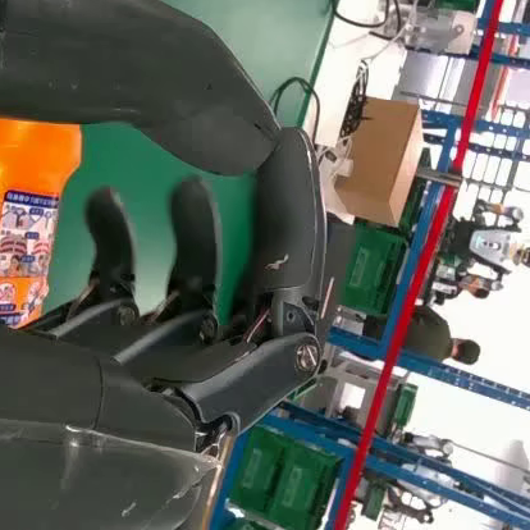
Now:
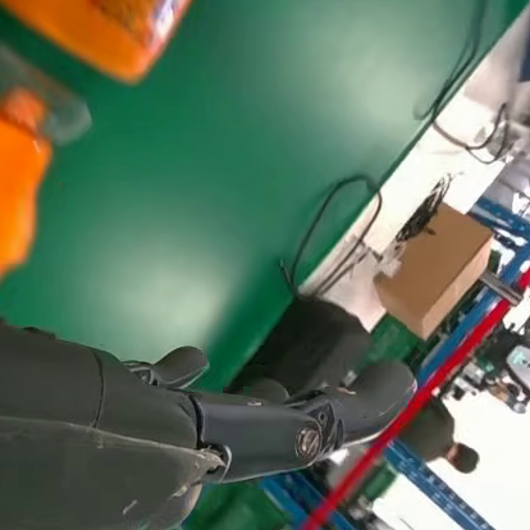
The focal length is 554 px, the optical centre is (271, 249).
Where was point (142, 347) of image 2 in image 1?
hidden
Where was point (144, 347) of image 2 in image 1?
hidden
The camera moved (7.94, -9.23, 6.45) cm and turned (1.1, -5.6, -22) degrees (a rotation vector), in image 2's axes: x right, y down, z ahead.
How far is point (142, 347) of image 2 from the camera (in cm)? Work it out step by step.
Same point in image 1: hidden, so can't triangulate
Depth by eye ≈ 60.9 cm
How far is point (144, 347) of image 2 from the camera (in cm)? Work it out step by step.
Same point in image 1: hidden, so can't triangulate
Depth by eye ≈ 60.9 cm
